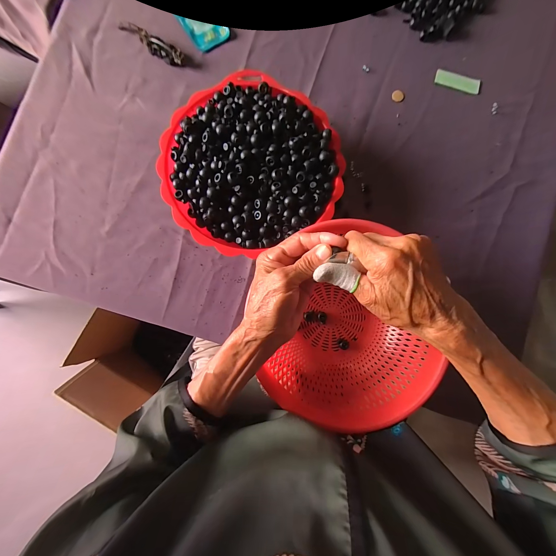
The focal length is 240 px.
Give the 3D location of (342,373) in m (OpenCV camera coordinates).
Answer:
(0.100, 0.148, 0.373)

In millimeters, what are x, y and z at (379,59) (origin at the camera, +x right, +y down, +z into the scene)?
(177, -380, 419)

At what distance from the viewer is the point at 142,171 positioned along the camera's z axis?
1.282 feet

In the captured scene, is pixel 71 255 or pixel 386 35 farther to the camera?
pixel 386 35

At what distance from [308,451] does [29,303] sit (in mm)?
1224

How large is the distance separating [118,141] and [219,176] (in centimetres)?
23.0

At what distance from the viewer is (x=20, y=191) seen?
38.2 cm

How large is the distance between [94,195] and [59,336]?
3.360 ft

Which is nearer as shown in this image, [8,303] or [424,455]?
[424,455]

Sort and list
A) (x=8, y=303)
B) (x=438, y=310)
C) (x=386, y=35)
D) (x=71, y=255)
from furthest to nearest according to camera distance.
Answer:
(x=8, y=303), (x=386, y=35), (x=71, y=255), (x=438, y=310)

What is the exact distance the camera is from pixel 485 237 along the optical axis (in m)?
0.413

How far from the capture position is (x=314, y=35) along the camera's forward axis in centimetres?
41.9

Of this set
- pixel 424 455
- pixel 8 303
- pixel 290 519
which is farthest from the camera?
pixel 8 303

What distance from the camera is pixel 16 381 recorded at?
99.3cm

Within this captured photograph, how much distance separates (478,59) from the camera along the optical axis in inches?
16.95

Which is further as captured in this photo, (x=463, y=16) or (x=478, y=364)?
(x=463, y=16)

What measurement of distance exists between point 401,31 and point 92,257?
65.1 cm

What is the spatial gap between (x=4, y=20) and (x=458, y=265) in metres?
0.983

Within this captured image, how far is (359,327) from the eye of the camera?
15.49 inches

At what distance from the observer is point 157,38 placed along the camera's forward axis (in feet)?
1.287

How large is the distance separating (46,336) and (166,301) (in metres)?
1.036

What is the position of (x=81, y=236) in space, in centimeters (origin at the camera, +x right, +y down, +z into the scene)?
(-31.5, -6.6, 38.5)

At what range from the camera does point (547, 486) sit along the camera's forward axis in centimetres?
20.2
